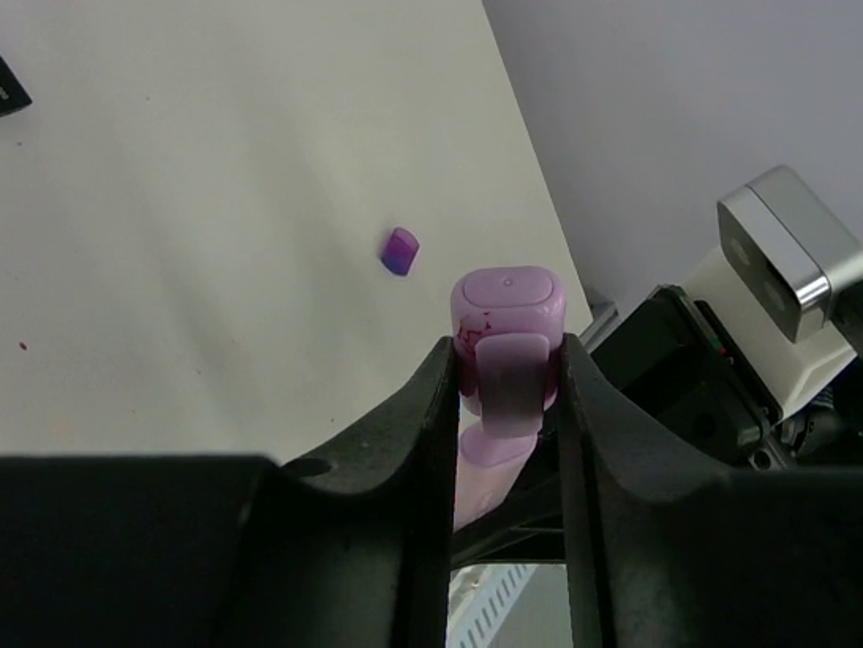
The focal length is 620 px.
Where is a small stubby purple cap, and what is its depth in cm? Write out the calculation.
Location: (400, 248)
Edges: (390, 270), (410, 232)
Size in pixels = √((410 - 390)² + (270 - 232)²) = 43 px
Actual size ≈ 3.4 cm
Distance from the camera = focal length × actual size / size in pixels = 620 × 3.4 / 43 = 49.0 cm
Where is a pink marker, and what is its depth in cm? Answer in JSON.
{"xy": [506, 308], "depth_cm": 12.7}
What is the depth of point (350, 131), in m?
0.48
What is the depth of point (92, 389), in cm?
29.5
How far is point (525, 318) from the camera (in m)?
0.13
